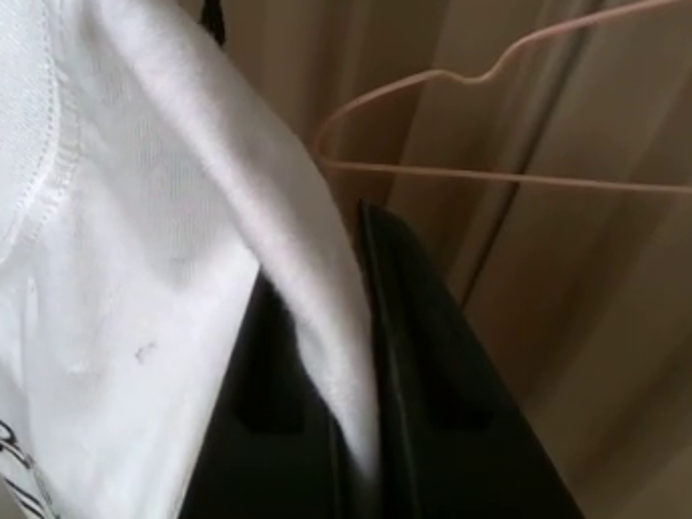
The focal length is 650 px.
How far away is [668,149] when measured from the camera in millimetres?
800

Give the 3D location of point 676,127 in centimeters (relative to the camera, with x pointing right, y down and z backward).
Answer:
(38.0, -15.3, -77.8)

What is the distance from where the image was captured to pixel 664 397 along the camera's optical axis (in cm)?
96.5

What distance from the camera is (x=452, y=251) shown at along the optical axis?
1175 mm

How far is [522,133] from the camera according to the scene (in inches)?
37.14

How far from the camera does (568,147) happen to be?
0.902 metres

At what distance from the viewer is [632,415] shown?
1.026m

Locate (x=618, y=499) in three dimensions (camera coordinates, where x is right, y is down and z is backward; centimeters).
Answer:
(45.8, 40.6, -113.5)

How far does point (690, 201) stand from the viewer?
2.652 ft

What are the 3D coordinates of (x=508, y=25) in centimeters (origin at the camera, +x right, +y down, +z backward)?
(21.2, -30.9, -86.7)

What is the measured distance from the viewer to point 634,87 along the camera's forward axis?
79.4cm

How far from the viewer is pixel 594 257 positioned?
0.954 metres
